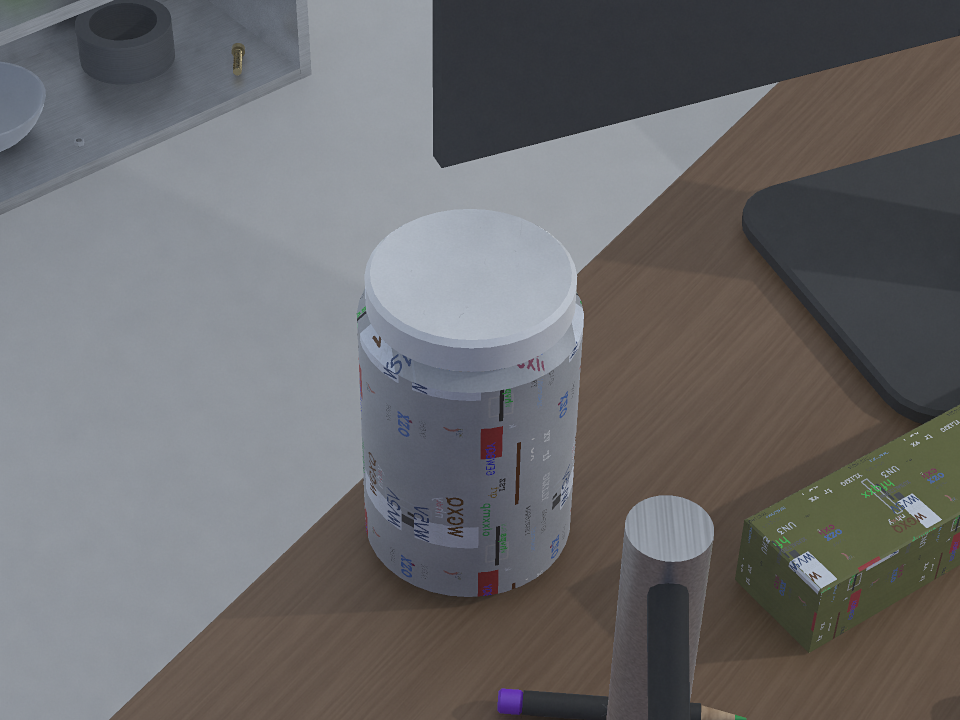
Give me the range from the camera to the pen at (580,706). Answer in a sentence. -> The distance from the camera to the pen at (580,706) comes out to 0.70 m.
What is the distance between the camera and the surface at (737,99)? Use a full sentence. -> Looking through the camera, the surface at (737,99) is about 2.17 m away.
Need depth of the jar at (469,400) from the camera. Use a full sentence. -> The camera is separated from the jar at (469,400) by 0.67 m.
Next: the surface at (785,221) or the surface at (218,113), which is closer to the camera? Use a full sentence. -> Between the surface at (785,221) and the surface at (218,113), the lens is nearest to the surface at (785,221).
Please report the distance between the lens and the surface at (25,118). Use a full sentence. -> The z-distance from the camera to the surface at (25,118) is 2.08 m.
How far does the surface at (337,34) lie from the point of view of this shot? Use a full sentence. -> The image puts the surface at (337,34) at a depth of 2.25 m.
